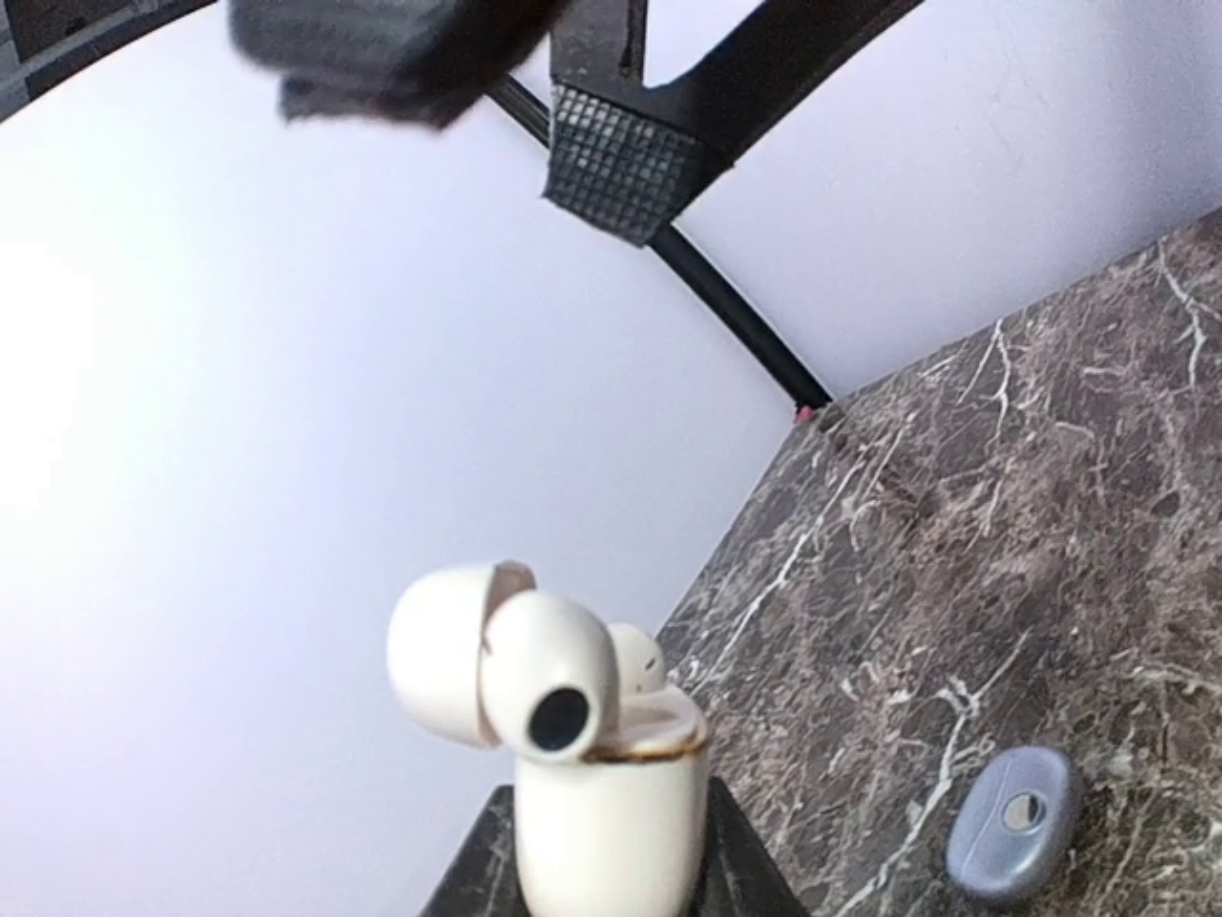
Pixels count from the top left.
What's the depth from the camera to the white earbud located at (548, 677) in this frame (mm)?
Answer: 57
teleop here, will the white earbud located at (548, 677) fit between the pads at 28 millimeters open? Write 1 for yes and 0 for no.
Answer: 1
